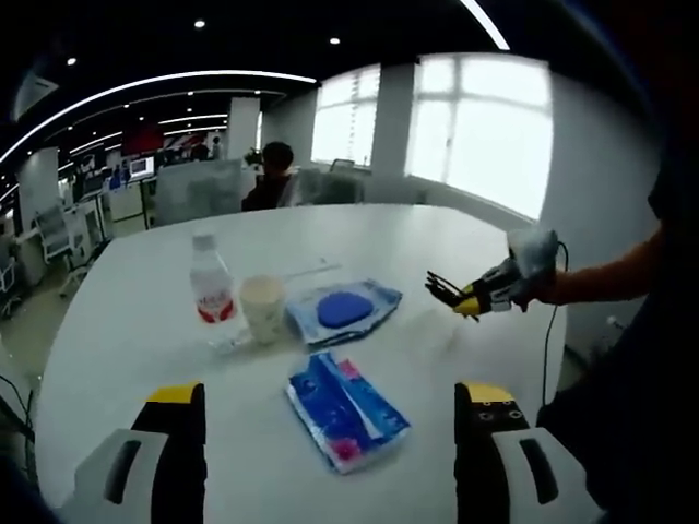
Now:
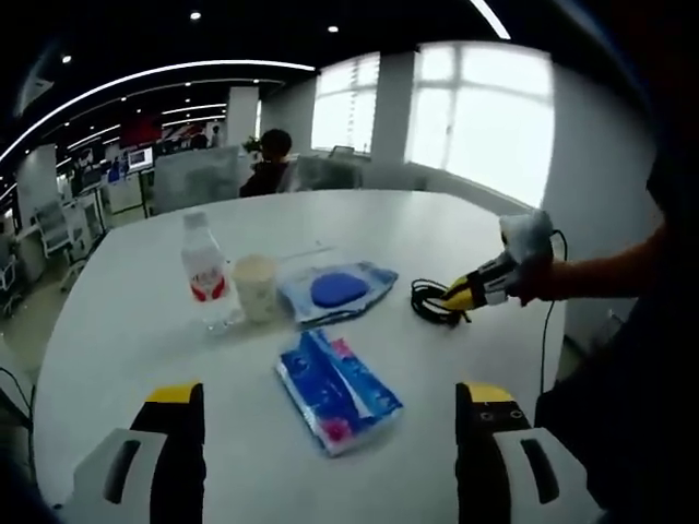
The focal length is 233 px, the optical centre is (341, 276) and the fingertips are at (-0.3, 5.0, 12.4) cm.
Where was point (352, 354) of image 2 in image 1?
[359, 375]
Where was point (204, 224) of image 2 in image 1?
[213, 247]
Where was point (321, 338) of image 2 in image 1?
[330, 360]
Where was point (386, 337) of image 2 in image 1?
[392, 357]
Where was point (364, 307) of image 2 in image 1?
[369, 327]
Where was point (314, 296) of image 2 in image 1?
[320, 316]
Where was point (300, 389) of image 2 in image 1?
[309, 410]
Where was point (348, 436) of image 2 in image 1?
[358, 455]
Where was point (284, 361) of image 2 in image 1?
[293, 383]
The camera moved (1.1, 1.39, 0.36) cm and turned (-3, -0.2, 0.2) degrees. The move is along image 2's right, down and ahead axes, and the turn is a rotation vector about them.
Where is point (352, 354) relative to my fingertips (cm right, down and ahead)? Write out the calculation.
Same point in image 1: (359, 375)
Lens distortion: small
Without the rotation = (359, 375) rotated by (3, 0.2, -0.2) degrees = (360, 361)
Shift in x = 360 - 352 = 8 px, too small to triangulate
Depth ~ 29.5 cm
Right of the camera ~ 1.4 cm
Down from the camera ~ 10.3 cm
From the fingertips = (right, down, depth) - fingertips = (1.4, 10.3, 29.5) - (-0.3, 5.0, 12.4) = (1.7, 5.3, 17.1) cm
Would the fingertips close on that exact spot? no
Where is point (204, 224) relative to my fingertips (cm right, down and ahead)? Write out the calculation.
Same point in image 1: (213, 247)
Lens distortion: too large to triangulate
Depth ~ 23.7 cm
Right of the camera ~ -16.2 cm
Down from the camera ~ -6.1 cm
From the fingertips = (right, down, depth) - fingertips = (-16.2, -6.1, 23.7) - (-0.3, 5.0, 12.4) = (-15.9, -11.1, 11.3) cm
Would the fingertips close on that exact spot? no
